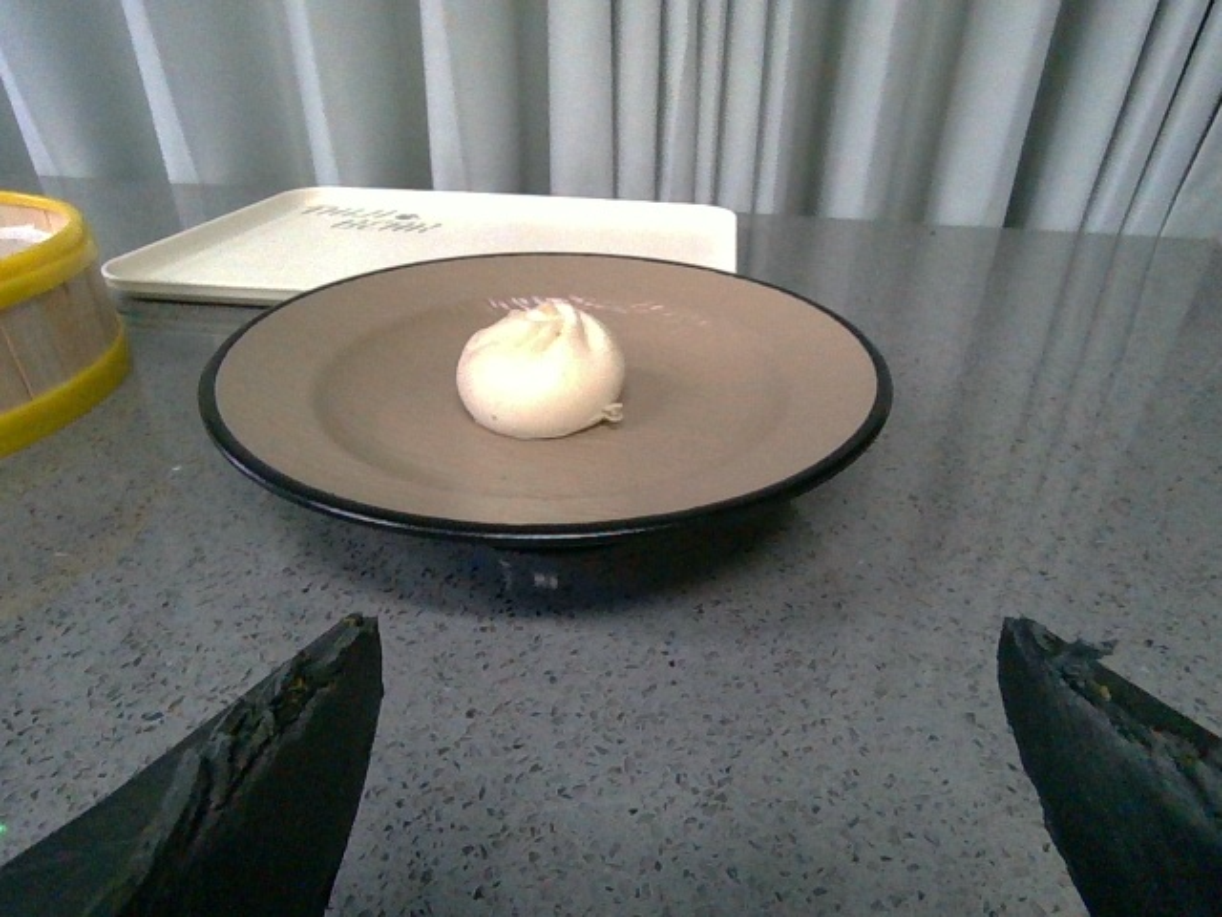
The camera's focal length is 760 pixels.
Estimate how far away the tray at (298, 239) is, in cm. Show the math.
Actual size ≈ 42.8 cm
Opposite edges: (114, 259), (733, 213)
Size in pixels = √((733 - 114)² + (259 - 213)²) = 621 px
Depth = focal length × actual size / size in pixels = 760 × 42.8 / 621 = 52.4 cm
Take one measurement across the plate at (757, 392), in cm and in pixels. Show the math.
Actual size ≈ 20.0 cm
Opposite edges: (201, 401), (890, 401)
Size in pixels = 890 - 201 = 689 px
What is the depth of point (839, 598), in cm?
22.2
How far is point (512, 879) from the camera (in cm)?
14.8
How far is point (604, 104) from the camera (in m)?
0.642
